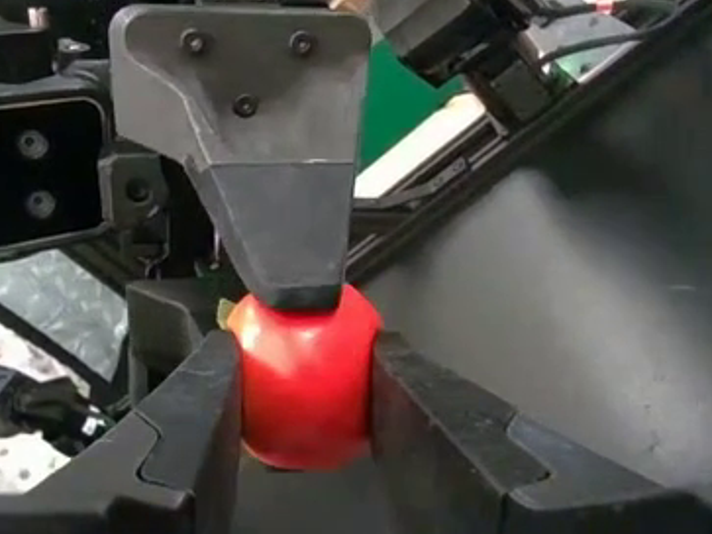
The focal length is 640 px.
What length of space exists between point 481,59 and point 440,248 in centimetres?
14.7

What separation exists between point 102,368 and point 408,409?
3.299 metres

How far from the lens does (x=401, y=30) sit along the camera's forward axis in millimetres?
459

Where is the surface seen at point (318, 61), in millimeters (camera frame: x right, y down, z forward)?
(-9, -45, 141)

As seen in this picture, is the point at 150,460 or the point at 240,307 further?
the point at 240,307

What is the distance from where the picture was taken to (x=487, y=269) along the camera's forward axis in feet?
1.546

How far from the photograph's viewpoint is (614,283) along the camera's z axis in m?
0.386

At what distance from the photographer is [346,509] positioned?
0.412 m

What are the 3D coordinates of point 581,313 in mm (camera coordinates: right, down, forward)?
(126, 26, 388)

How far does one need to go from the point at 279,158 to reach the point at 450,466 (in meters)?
0.068

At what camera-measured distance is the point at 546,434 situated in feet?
0.241

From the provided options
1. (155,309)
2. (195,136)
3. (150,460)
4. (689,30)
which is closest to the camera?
(150,460)

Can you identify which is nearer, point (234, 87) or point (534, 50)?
point (234, 87)

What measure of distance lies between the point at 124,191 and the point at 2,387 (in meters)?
0.587

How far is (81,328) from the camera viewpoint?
306.9 cm

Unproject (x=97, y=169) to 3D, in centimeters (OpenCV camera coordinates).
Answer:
(-7.6, -2.9, 17.9)

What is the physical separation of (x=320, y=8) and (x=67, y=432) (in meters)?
0.686

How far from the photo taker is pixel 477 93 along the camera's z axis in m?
0.522

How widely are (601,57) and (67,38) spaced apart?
0.419 metres

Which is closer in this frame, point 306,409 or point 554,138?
point 306,409

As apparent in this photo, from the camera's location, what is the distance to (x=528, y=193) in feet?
1.626

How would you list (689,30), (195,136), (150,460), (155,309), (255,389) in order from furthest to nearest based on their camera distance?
(689,30)
(155,309)
(195,136)
(255,389)
(150,460)

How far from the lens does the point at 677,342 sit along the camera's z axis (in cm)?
33.5
